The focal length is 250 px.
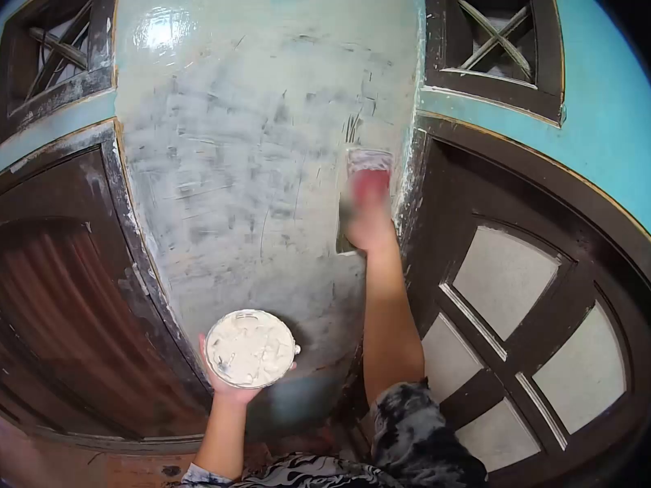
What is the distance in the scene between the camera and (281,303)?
0.635 m

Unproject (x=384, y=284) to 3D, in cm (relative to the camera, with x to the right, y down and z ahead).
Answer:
(10.1, 6.7, 41.1)

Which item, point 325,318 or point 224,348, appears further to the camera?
point 325,318

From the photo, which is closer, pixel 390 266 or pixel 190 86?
pixel 190 86

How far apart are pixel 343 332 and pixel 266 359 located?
0.505 meters

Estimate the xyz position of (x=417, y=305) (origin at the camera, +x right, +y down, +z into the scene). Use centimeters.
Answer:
(29.1, 18.9, 73.1)

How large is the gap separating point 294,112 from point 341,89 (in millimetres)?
101

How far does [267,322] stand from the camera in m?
0.435

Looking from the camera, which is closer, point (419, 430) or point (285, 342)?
point (419, 430)

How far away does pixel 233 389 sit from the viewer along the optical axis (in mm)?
343

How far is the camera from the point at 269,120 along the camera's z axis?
1.242 feet

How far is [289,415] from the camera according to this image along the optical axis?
1.229m

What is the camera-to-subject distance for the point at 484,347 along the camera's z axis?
497 millimetres

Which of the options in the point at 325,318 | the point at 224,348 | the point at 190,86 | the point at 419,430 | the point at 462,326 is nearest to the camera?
the point at 419,430

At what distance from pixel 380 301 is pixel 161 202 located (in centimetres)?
41.8

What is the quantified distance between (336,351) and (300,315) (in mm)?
313

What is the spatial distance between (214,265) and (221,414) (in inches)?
11.90

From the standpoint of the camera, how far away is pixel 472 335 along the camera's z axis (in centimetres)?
53.3

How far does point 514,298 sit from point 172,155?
715mm

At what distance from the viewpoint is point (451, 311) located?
61.3 cm

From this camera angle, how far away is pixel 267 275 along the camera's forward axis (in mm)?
565

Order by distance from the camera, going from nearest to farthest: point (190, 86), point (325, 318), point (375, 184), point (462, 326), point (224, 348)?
point (190, 86), point (224, 348), point (375, 184), point (462, 326), point (325, 318)

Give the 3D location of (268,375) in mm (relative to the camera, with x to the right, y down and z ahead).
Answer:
(-86, 210, 351)
